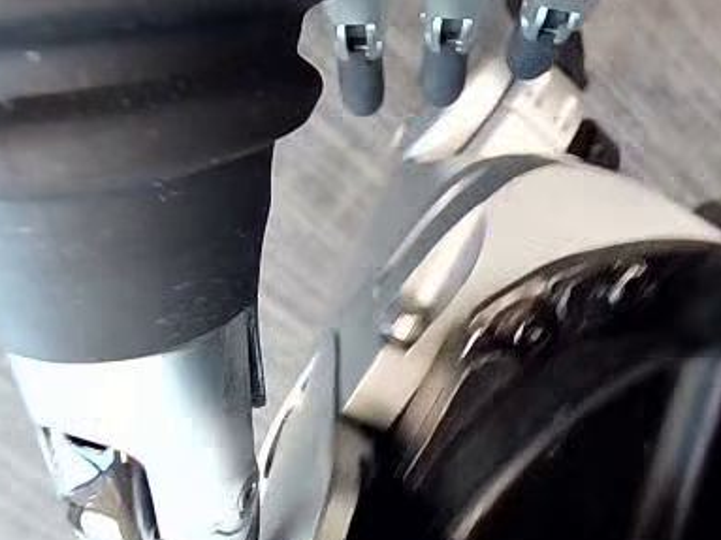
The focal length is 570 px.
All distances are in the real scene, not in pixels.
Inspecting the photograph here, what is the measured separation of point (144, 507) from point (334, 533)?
0.034 meters

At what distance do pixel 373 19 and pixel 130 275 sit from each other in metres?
0.156

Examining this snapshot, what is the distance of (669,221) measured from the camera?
0.465ft

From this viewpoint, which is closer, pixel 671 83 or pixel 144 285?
pixel 144 285

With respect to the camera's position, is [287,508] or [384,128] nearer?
[287,508]

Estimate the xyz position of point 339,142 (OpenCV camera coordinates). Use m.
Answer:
(-0.021, -0.126, 0.555)

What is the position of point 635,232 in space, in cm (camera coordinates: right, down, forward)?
(6.6, -0.9, 13.4)

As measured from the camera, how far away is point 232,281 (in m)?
0.064

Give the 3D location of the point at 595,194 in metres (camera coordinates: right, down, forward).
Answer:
(0.059, -0.019, 0.139)

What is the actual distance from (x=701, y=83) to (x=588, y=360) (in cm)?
52.9

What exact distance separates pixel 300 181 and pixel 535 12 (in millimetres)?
417

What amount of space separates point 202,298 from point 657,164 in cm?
59.2

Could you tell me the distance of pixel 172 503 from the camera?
91mm

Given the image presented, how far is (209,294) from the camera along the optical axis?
0.206 feet

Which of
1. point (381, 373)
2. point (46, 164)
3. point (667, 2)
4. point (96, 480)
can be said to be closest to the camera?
point (46, 164)

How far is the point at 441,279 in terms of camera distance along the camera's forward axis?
0.129m

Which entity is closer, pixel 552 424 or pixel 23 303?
pixel 23 303

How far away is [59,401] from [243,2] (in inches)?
2.09

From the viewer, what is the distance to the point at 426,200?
0.550 feet

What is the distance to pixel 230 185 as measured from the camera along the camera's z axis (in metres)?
0.056

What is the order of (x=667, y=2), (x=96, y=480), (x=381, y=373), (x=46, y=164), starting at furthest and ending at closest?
(x=667, y=2) > (x=381, y=373) > (x=96, y=480) > (x=46, y=164)

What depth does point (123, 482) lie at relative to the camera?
0.085 m

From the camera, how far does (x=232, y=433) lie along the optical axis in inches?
3.23
